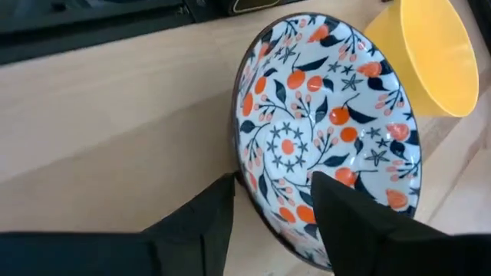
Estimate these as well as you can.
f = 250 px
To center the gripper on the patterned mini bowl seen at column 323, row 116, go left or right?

Right.

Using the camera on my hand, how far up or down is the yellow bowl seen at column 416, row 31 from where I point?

7 centimeters up.

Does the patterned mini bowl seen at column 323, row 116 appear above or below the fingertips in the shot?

Above.

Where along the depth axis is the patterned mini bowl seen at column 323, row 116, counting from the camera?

Roughly 16 centimeters.

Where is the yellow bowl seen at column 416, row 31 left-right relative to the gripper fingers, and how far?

15 centimeters to the right.

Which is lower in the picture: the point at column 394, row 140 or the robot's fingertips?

The robot's fingertips.

